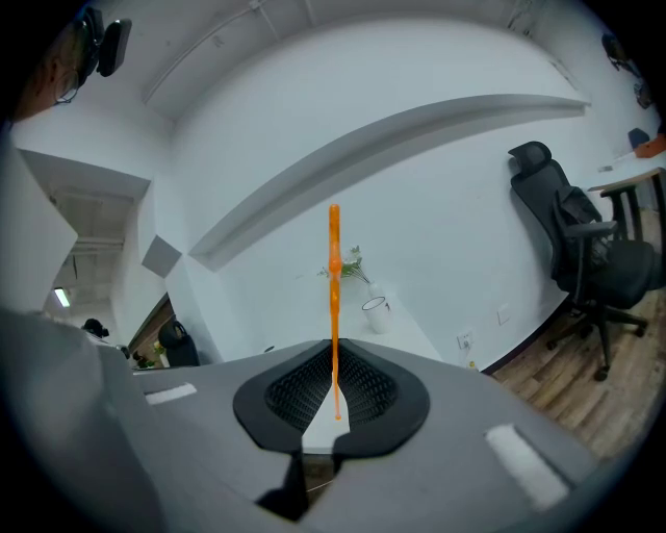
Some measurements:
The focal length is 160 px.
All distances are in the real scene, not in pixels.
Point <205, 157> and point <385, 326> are 129.8 centimetres apart.
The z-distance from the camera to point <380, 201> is 69.4 centimetres.
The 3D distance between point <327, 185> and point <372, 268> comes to 46.2 centimetres.
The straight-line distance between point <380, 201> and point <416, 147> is 36.8 centimetres.
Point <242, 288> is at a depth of 87.1 centimetres.
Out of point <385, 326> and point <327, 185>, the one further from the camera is point <327, 185>.
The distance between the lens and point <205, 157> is 69.7 centimetres.
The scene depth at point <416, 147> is 63.8 centimetres.
